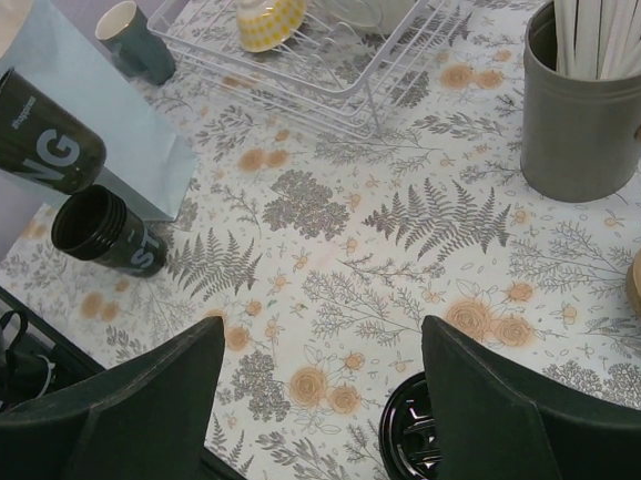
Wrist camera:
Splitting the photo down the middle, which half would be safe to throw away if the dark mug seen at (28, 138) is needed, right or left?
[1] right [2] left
[1]
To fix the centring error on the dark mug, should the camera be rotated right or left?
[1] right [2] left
[2]
